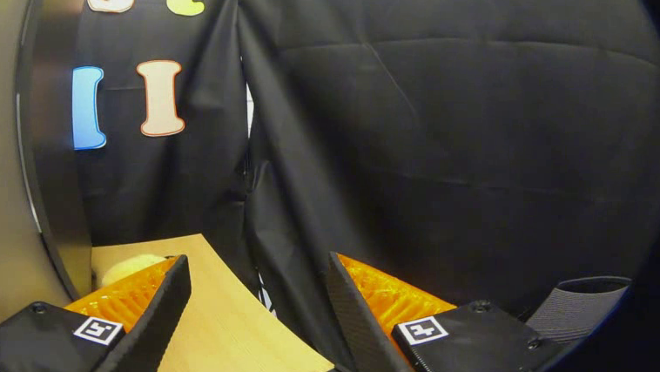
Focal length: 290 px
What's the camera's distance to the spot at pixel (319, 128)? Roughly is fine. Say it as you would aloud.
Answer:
seven hundred ninety-two millimetres
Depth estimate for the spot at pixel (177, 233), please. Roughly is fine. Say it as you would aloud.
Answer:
nine hundred twenty-seven millimetres
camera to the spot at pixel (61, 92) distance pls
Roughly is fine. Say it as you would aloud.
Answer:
two hundred eighty-four millimetres
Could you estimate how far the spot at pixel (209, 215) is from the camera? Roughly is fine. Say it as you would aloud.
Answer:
nine hundred ninety-two millimetres
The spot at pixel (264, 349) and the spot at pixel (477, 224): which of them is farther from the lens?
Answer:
the spot at pixel (477, 224)
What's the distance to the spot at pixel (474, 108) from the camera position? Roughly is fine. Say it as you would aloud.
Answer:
five hundred twenty-six millimetres
